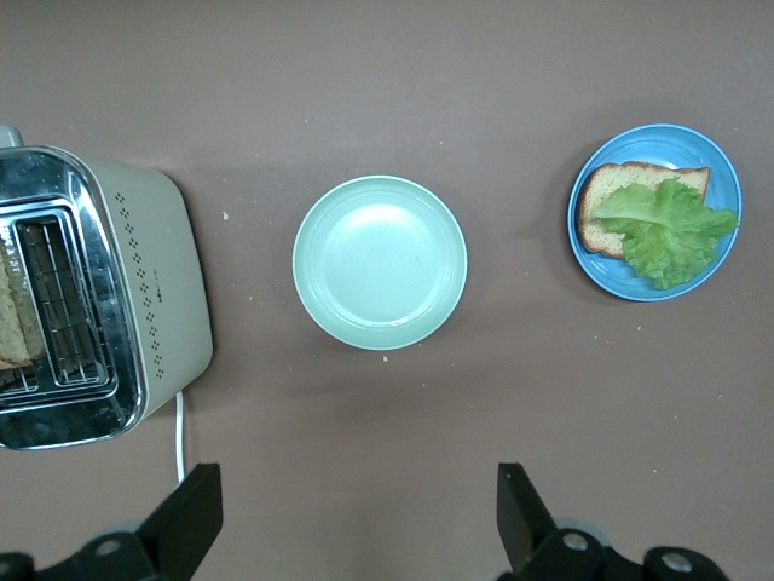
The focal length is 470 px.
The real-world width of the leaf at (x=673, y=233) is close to 128mm.
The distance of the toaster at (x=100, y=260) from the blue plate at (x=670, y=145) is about 594mm.
